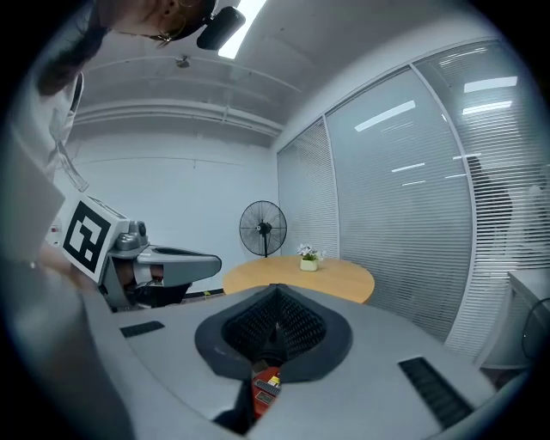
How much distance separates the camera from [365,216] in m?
0.978

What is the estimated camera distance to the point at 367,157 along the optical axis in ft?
3.024

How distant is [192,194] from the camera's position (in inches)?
66.07

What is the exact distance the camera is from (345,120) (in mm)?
1036

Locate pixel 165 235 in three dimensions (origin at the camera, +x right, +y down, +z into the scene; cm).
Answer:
(-156.9, 19.4, 146.5)

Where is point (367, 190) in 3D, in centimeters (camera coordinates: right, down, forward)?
(75.4, -26.0, 95.2)

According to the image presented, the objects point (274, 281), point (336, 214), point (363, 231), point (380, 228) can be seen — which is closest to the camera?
point (274, 281)

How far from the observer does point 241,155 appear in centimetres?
206.1

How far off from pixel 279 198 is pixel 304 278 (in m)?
1.550

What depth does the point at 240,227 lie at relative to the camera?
185.9cm

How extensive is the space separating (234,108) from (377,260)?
2484 millimetres

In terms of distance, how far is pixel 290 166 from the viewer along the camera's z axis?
1.855 m

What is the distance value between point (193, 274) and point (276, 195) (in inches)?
83.51

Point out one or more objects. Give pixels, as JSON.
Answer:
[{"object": "red vacuum cleaner", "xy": [265, 389]}]

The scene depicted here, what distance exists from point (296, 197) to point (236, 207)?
0.944m

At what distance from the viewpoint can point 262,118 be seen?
1.727 m

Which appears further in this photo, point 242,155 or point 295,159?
point 242,155

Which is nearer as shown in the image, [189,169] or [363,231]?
[363,231]
